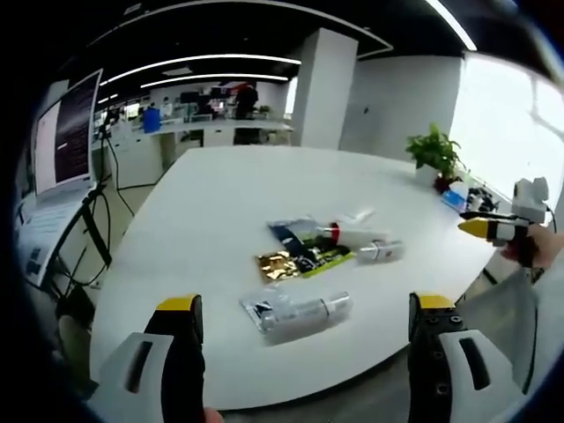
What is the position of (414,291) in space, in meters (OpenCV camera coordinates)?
(0.211, 0.137, 0.279)

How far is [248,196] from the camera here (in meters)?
0.496

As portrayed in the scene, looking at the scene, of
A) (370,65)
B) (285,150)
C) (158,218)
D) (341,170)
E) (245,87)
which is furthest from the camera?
(245,87)

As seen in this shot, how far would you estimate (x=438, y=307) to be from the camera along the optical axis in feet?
0.243

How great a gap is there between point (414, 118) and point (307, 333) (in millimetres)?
2905

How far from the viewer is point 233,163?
28.57 inches

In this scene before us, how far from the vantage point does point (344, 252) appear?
354 mm

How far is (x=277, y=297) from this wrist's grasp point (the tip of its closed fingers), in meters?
0.146

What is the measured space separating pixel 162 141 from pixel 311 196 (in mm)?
2772

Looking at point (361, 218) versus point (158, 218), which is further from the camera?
point (361, 218)

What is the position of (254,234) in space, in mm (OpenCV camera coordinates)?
(-93, 36, 365)

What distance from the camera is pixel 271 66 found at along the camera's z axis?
158.19 inches

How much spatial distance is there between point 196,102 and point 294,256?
5.159m

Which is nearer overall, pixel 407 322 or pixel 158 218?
pixel 407 322

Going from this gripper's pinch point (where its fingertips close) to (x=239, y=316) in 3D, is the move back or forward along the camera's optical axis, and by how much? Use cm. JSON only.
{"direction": "forward", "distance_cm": 8.9}

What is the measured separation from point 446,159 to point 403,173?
33.7cm

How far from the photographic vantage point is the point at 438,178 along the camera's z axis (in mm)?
906

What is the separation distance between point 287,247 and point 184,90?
5.507 meters

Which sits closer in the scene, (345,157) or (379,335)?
(379,335)

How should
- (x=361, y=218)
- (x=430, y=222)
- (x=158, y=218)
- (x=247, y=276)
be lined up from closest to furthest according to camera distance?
(x=247, y=276)
(x=158, y=218)
(x=361, y=218)
(x=430, y=222)

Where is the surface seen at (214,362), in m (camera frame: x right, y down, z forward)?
(-0.101, 0.170, 0.150)

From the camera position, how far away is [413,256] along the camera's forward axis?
1.199 feet

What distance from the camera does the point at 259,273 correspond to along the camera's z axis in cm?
28.4

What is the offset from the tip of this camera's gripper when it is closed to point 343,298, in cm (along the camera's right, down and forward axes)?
(6.2, 6.2, 11.3)

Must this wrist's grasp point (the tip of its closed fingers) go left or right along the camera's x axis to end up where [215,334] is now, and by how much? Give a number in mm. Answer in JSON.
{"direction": "left", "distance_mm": 105}

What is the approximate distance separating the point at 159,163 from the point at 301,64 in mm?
2700

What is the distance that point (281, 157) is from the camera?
0.894m
